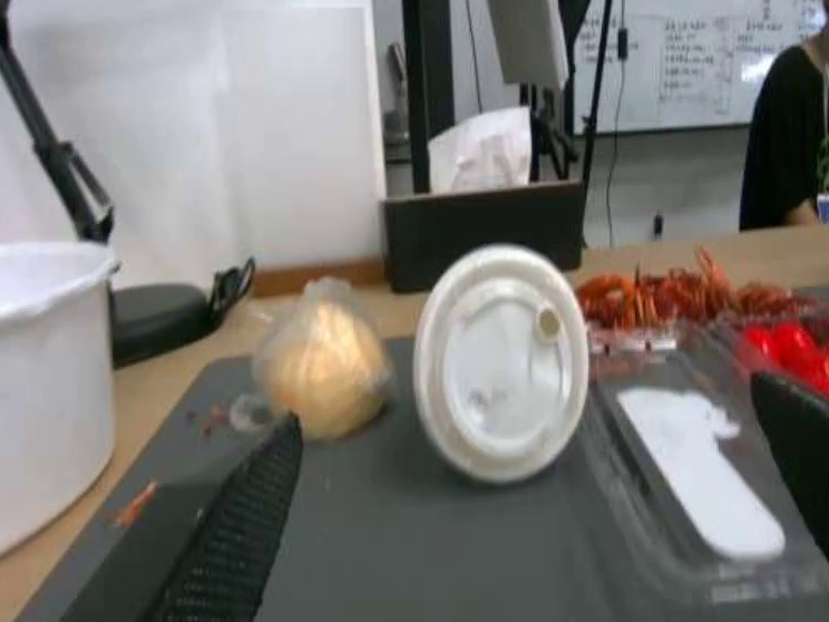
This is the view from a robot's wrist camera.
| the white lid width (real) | 3 inches |
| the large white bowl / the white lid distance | 9 inches |
